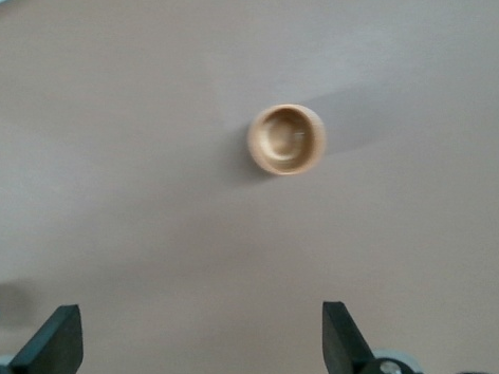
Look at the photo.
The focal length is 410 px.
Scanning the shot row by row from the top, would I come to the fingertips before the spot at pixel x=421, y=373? yes
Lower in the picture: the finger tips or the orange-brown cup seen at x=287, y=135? the finger tips
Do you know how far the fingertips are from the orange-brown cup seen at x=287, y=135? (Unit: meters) 0.425 meters
